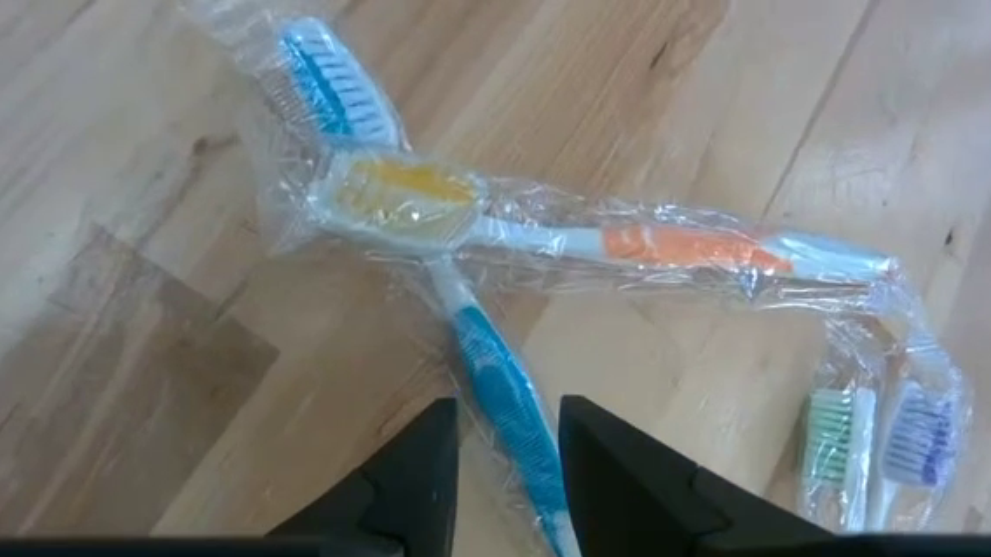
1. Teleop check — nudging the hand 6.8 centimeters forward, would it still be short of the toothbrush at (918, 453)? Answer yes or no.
No
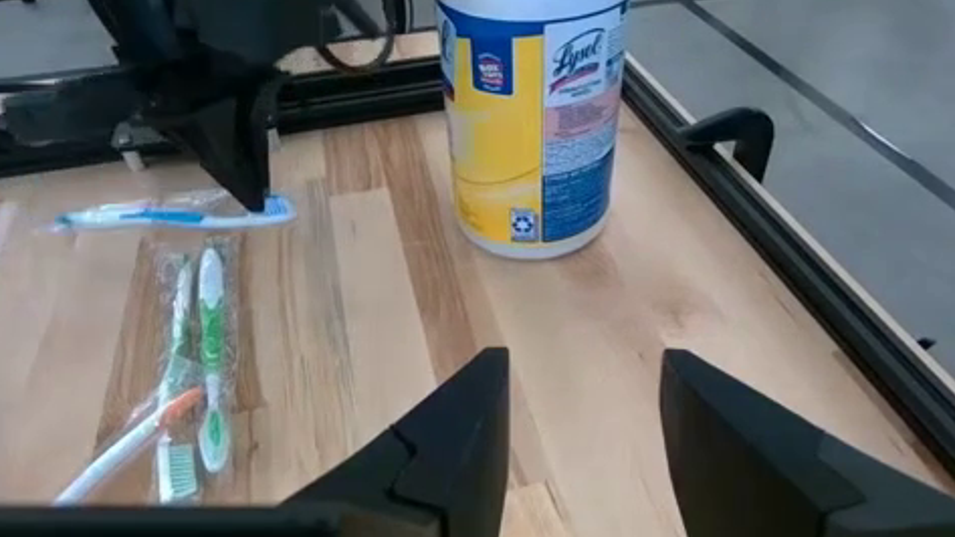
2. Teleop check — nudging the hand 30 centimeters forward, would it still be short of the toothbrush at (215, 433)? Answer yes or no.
No
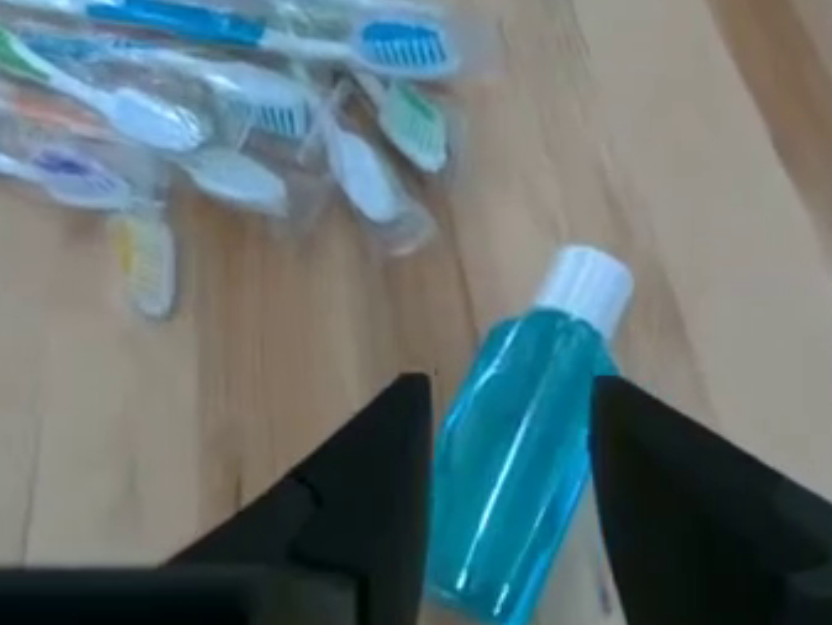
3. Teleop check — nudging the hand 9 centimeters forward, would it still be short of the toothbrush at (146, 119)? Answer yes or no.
Yes
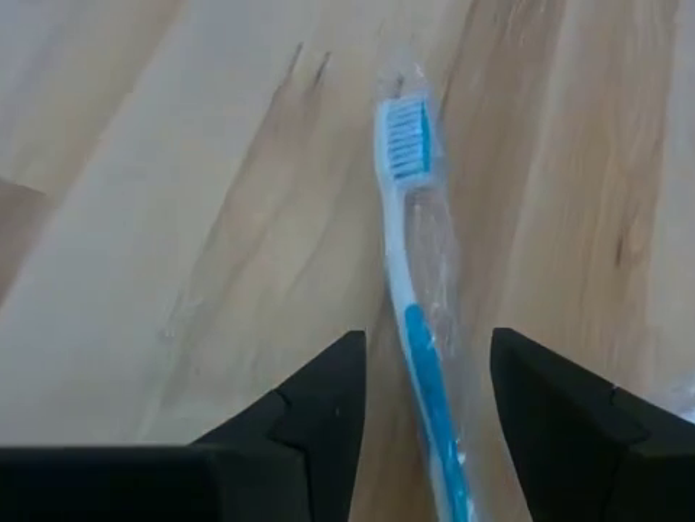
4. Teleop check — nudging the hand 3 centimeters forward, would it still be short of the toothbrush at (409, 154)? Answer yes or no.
Yes
